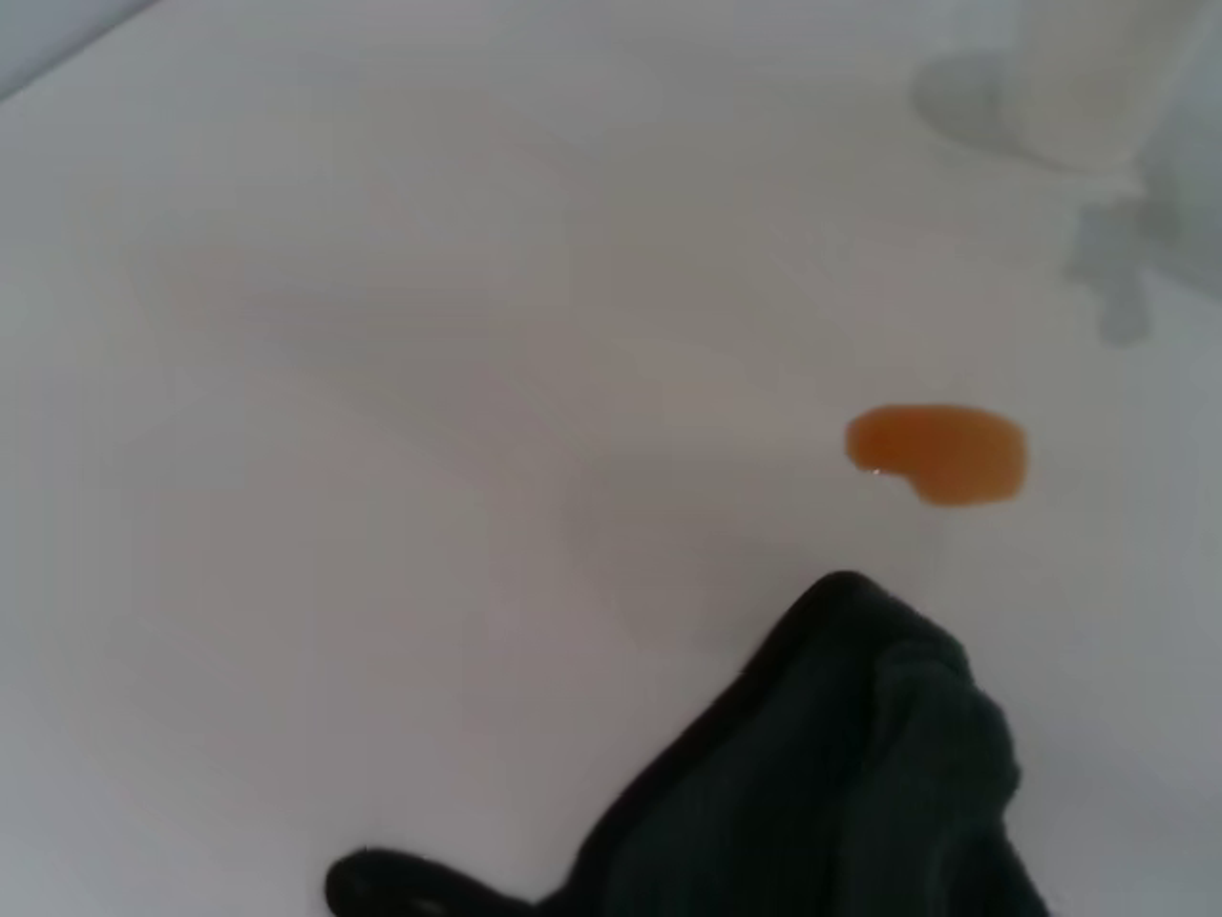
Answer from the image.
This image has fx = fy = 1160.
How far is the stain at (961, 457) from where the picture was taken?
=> approximately 32.2cm
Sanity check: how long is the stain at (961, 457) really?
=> approximately 4.9cm
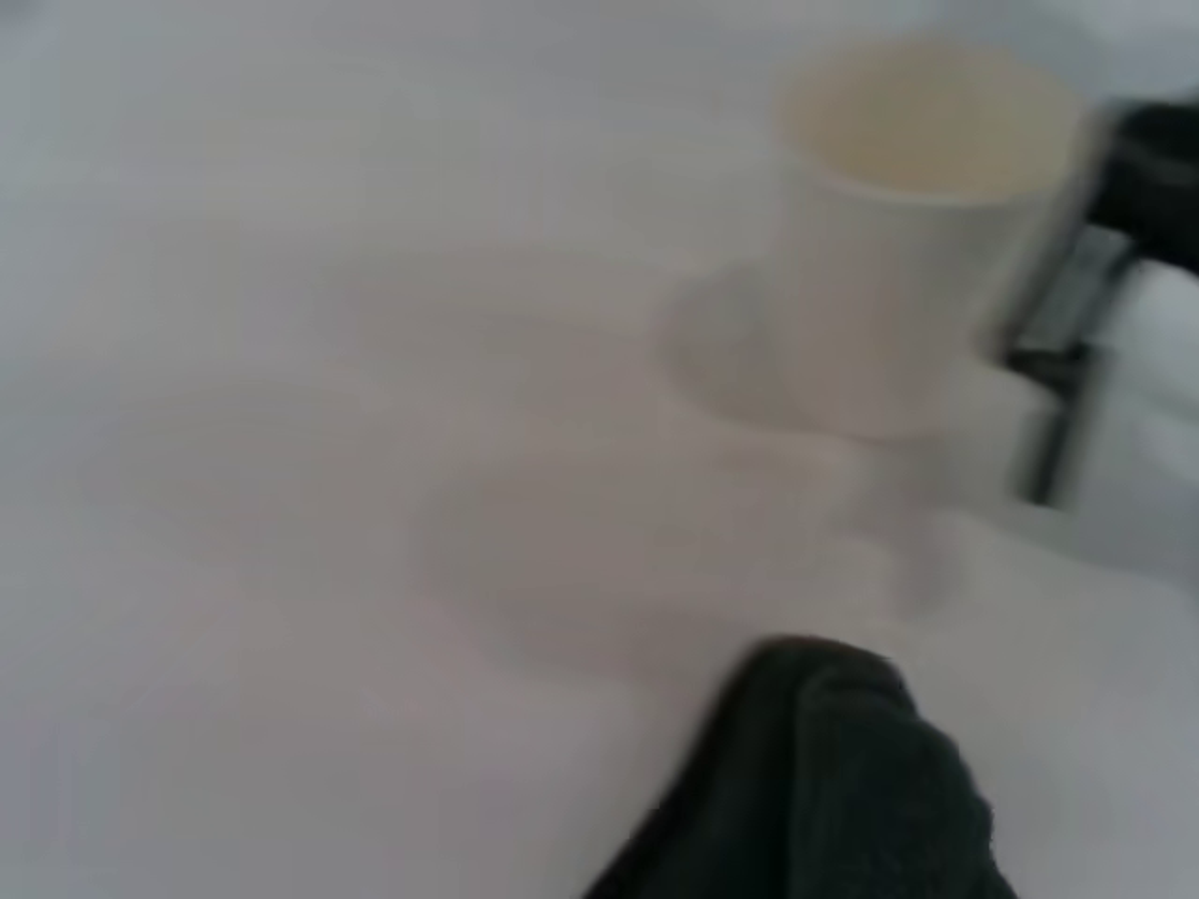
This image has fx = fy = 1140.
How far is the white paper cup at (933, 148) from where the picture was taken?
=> approximately 26.6cm
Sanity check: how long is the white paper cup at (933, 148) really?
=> approximately 9.0cm
